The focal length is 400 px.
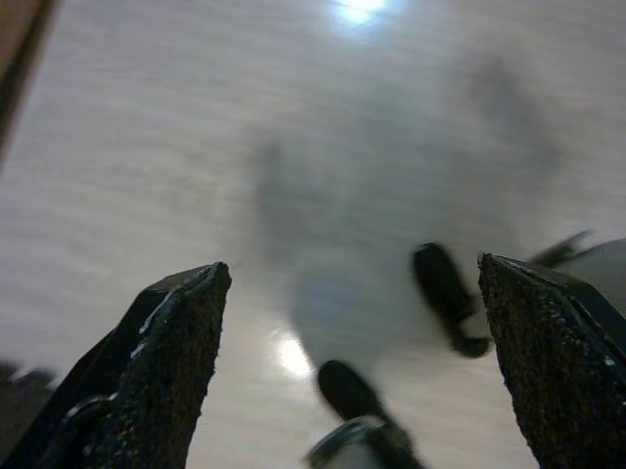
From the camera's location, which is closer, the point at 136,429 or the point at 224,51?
the point at 136,429

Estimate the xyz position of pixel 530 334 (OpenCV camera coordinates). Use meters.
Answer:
(0.044, 0.021, 0.081)

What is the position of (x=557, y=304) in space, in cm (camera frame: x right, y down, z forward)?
(4.4, 1.3, 7.3)

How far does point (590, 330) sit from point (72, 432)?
8.1cm

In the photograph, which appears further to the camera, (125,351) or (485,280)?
(485,280)

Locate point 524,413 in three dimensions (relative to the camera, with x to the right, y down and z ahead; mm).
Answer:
(44, 38, 84)

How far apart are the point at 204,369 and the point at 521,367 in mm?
70

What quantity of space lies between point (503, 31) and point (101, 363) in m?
1.02

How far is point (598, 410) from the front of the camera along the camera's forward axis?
0.06 m

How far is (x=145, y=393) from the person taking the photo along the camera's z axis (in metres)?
0.06

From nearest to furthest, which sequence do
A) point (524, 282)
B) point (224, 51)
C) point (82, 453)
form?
point (82, 453) < point (524, 282) < point (224, 51)

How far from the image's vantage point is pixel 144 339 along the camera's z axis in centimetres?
6.7

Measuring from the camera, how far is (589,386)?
63 millimetres

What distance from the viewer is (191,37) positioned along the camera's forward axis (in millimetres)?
825

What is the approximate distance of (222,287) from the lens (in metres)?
0.10

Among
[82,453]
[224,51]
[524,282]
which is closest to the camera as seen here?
[82,453]

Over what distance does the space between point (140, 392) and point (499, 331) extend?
0.266 feet

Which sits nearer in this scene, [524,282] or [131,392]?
[131,392]

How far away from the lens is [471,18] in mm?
862

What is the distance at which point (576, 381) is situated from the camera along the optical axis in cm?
6.6

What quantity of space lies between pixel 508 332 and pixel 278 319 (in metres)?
0.59

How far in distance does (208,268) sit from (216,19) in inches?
34.86

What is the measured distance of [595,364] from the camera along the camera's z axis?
0.204ft
